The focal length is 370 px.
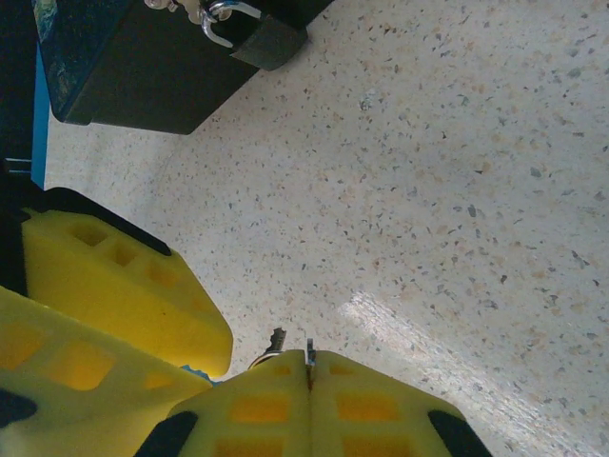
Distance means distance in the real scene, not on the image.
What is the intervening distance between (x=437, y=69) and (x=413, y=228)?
6.9cm

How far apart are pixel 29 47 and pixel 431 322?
63.4cm

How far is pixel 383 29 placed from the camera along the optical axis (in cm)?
17.2

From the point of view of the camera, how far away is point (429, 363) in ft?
0.556

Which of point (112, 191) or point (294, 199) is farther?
point (112, 191)

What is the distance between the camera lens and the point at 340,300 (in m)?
0.199

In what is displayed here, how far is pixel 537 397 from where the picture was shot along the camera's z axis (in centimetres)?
14.2

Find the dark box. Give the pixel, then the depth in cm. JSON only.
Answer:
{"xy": [133, 76], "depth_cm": 19.5}

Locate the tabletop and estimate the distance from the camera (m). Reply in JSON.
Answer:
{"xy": [457, 189], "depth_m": 0.156}

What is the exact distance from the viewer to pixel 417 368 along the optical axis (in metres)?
0.174

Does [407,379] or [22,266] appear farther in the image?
[407,379]

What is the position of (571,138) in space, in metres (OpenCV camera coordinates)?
(0.093, -0.033, 0.129)

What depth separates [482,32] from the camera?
14.5cm

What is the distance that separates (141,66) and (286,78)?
77 millimetres

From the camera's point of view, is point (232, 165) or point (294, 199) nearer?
point (294, 199)

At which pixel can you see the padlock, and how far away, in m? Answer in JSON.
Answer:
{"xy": [270, 43], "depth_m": 0.184}

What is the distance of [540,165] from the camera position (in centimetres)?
13.6

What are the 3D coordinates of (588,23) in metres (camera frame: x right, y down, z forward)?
(0.095, -0.070, 0.124)

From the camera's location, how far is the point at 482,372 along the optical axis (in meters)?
0.155

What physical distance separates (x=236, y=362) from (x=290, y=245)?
102 millimetres
